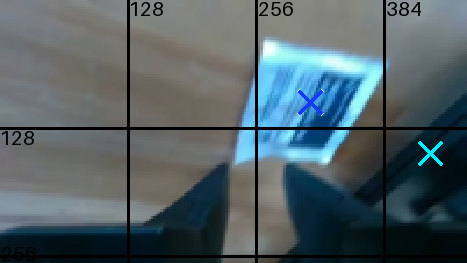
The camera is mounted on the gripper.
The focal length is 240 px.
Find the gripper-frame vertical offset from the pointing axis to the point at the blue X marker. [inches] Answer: Up: 1.2 inches
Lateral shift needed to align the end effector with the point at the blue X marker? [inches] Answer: Right: 0.9 inches
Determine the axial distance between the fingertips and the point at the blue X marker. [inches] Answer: Around 0.3 inches
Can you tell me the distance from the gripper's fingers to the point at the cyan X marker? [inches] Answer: Around 4.0 inches
